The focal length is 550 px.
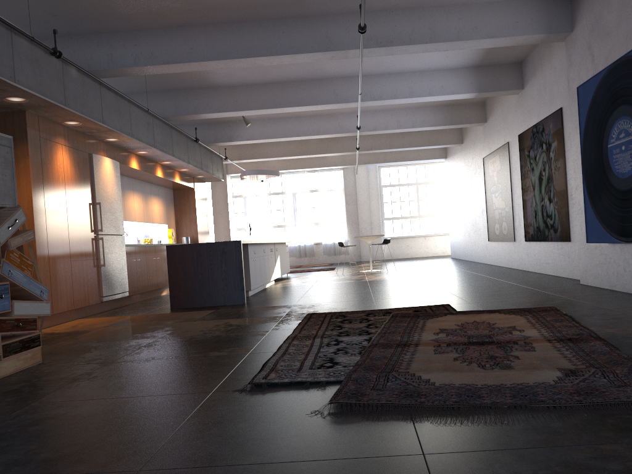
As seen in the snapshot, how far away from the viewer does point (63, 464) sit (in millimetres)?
2236

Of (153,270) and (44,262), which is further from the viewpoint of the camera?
(153,270)

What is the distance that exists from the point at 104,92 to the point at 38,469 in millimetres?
6819

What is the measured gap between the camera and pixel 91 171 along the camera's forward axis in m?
8.31

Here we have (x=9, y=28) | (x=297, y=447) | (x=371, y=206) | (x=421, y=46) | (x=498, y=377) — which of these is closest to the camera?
(x=297, y=447)

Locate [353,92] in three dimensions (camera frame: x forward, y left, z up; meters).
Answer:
(10.43, -0.28, 2.98)

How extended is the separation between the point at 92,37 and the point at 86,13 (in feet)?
2.33

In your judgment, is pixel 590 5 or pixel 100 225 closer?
pixel 590 5

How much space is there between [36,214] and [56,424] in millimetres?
4806

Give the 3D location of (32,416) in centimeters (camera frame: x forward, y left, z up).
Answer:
(297, 167, -91)

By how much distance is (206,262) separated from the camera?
8.22 metres

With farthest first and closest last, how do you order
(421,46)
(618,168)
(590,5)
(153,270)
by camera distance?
(153,270)
(421,46)
(590,5)
(618,168)

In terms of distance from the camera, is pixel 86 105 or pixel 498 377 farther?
pixel 86 105

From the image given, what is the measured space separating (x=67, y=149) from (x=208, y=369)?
5.29 m

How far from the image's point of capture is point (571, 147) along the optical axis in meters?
7.75

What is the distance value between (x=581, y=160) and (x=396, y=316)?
3.80 m

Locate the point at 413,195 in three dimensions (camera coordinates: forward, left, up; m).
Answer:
(22.07, -2.98, 2.16)

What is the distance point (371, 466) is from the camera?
2.00 m

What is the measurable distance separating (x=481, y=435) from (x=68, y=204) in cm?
702

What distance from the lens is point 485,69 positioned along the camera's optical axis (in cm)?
1035

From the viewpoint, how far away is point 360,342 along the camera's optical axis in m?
4.32

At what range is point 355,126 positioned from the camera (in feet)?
43.8

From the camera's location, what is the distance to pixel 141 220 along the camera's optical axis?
456 inches
